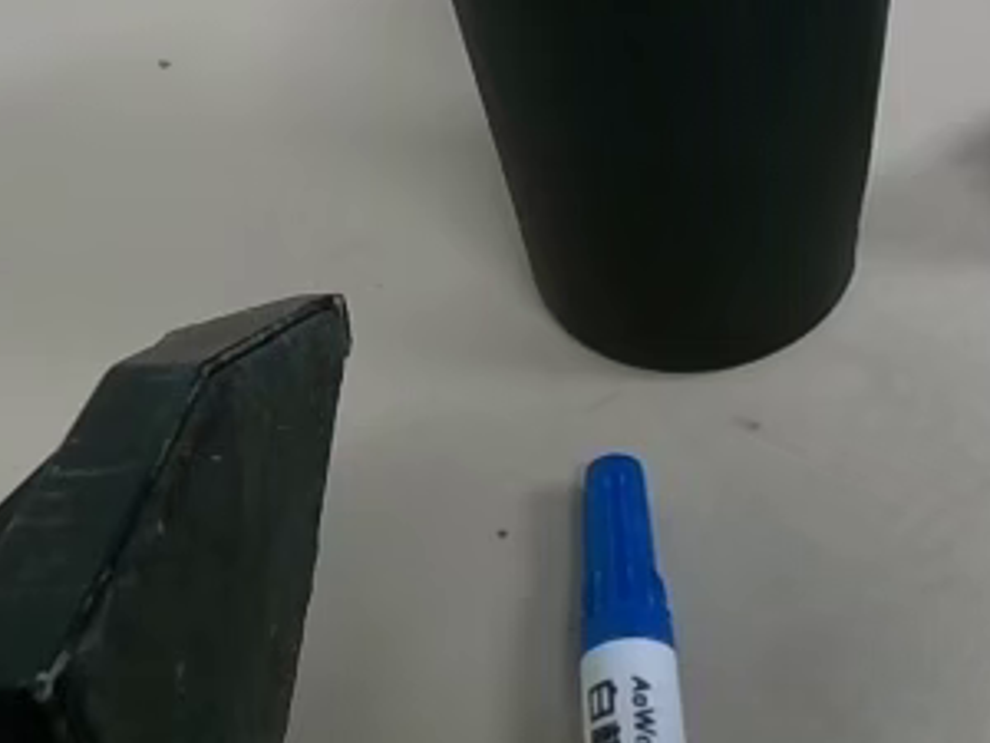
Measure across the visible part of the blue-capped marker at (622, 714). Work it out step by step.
Physical size ≈ 1.2 cm
Opposite edges: (581, 718), (679, 709)
Apparent size = √((679 − 581)² + (718 − 709)²) = 98 px
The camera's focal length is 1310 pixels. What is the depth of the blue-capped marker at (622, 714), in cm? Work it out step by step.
Depth = focal length × physical size / apparent size = 1310 × 1.2 / 98 = 16.0 cm
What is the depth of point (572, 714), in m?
0.17
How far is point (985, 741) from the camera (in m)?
0.16
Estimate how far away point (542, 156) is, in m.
0.18
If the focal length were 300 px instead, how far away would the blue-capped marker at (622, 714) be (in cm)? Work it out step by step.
Depth = focal length × physical size / apparent size = 300 × 1.2 / 98 = 3.7 cm
